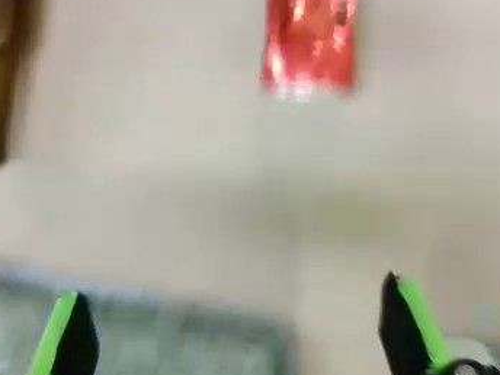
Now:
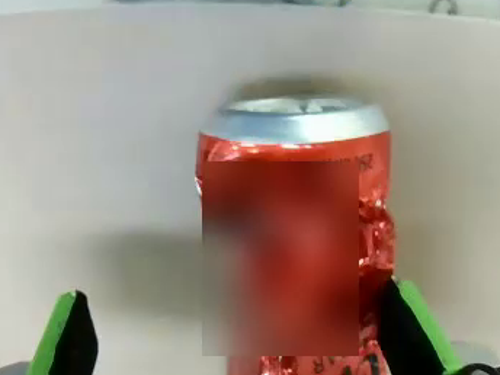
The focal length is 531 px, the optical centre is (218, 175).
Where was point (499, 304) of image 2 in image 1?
[456, 9]
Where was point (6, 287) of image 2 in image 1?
out of view
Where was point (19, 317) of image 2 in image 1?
[158, 11]
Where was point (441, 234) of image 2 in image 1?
out of view
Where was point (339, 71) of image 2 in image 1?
out of view
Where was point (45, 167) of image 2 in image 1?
out of view
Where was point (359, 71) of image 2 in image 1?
out of view
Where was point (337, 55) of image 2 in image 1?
out of view
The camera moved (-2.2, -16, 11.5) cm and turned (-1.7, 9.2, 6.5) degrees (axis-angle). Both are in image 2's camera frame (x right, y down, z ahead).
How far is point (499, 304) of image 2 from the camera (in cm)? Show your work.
Match in image 1: (456, 9)
Lens distortion: too large to triangulate
Depth by eye ≈ 16.8 cm
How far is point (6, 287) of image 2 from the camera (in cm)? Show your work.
Match in image 1: out of view, so can't triangulate
Depth by eye ≈ 19.1 cm
